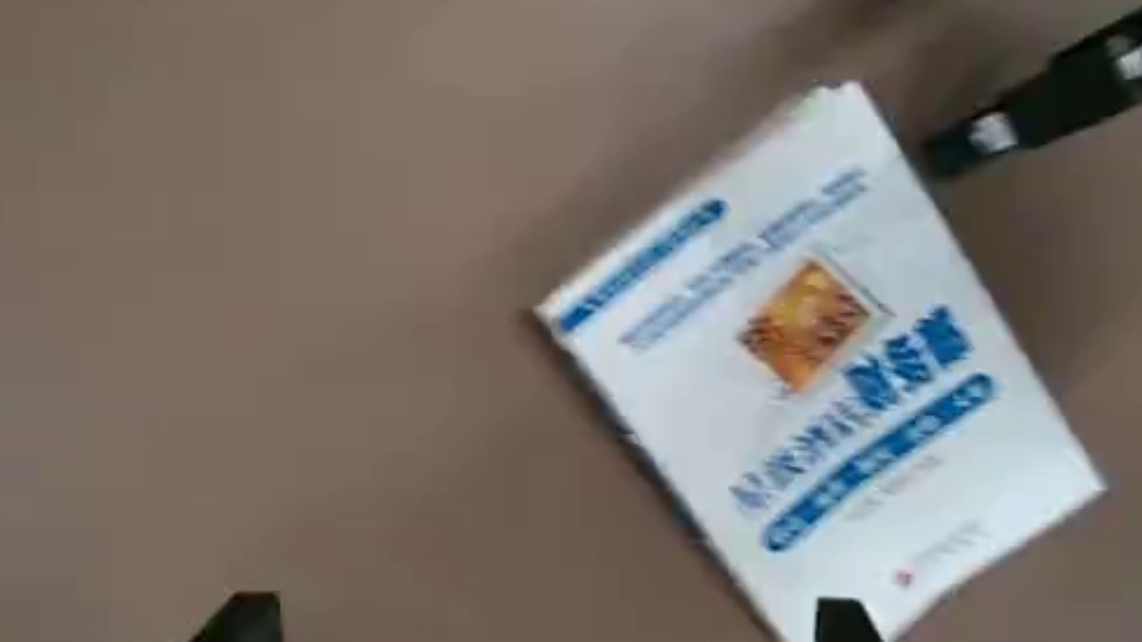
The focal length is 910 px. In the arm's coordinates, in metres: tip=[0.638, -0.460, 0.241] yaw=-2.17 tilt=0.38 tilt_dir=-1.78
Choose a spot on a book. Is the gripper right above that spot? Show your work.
Book: at (792, 337)
Going straight down, the gripper lands at: (395, 443)
Offset right in the image ≈ 0.173 m
Offset up in the image ≈ 0.044 m
Image right, in the arm's axes = (cos(yaw), sin(yaw)) = (cos(-2.17), sin(-2.17)) = (-0.564, -0.826)
Image up, in the arm's axes = (-sin(yaw), cos(yaw)) = (0.826, -0.564)
Move = offset right × image right + offset up × image up = 0.173 × (-0.564, -0.826) + 0.044 × (0.826, -0.564) = (-0.061, -0.168) m
New position = tip + move = (0.638, -0.460) + (-0.061, -0.168) = (0.577, -0.628) m
Length of the move = √((-0.061)² + (-0.168)²) = 0.179 m
Lined up (within 0.02 m)? 0.179 ≥ 0.02, so no
